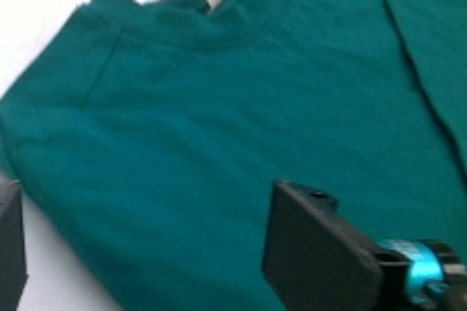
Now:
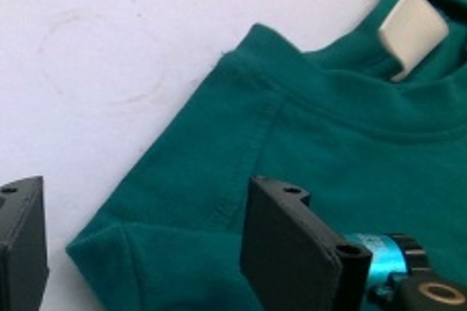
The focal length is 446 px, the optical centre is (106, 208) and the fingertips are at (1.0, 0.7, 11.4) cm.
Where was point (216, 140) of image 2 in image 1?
[71, 62]
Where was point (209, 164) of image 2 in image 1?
[66, 76]
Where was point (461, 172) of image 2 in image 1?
[244, 63]
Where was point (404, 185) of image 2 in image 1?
[201, 74]
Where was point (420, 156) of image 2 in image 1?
[215, 56]
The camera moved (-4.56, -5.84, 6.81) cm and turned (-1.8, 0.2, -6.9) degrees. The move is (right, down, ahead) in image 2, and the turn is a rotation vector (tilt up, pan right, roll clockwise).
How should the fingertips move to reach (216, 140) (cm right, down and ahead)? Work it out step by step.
Match in image 1: (71, 62)
Lens distortion: small
Without the rotation = (71, 62) rotated by (1.8, -0.2, 6.9) degrees = (88, 43)
Parallax in x = 88 - 216 = -128 px
Pixels from centre = 88 - 106 = -18 px
Depth = (focal length * move right - pixels from centre * move ahead) / parallax = (446 * (-4.56) - (-18) * 6.81) / (-128) = (-2033.76 - (-122.58)) / (-128) = -1911.18 / (-128) = 14.9 cm
Right of the camera = (x - centre x) * depth / focal length = (216 - 106) * 14.9 / 446 = 3.7 cm
Down from the camera = (y - centre y) * depth / focal length = (140 - 208) * 14.9 / 446 = -2.3 cm
Offset = (right, down, depth) - fingertips = (3.7, -2.3, 14.9) - (1.0, 0.7, 11.4) = (2.7, -3.0, 3.5) cm
Between the fingers? no
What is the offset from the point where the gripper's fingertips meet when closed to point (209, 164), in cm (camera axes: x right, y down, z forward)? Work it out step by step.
Match in image 1: (66, 76)
Lens distortion: small
Without the rotation = (66, 76) rotated by (1.8, -0.2, 6.9) degrees = (81, 57)
Parallax in x = 81 - 209 = -128 px
Pixels from centre = 81 - 106 = -25 px
Depth = (focal length * move right - pixels from centre * move ahead) / parallax = (446 * (-4.56) - (-25) * 6.81) / (-128) = (-2033.76 - (-170.25)) / (-128) = -1863.51 / (-128) = 14.6 cm
Right of the camera = (x - centre x) * depth / focal length = (209 - 106) * 14.6 / 446 = 3.4 cm
Down from the camera = (y - centre y) * depth / focal length = (164 - 208) * 14.6 / 446 = -1.4 cm
Offset = (right, down, depth) - fingertips = (3.4, -1.4, 14.6) - (1.0, 0.7, 11.4) = (2.4, -2.1, 3.2) cm
Between the fingers? no
